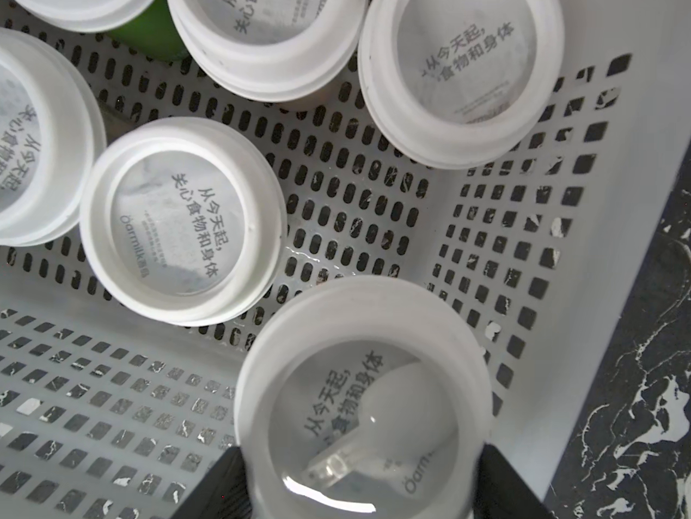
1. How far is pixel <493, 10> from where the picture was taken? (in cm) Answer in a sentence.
I'd say 12.6 centimetres.
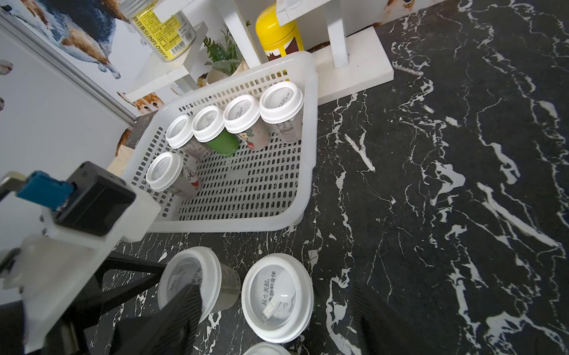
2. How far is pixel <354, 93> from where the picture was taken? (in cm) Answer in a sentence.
I'd say 36.5 centimetres.
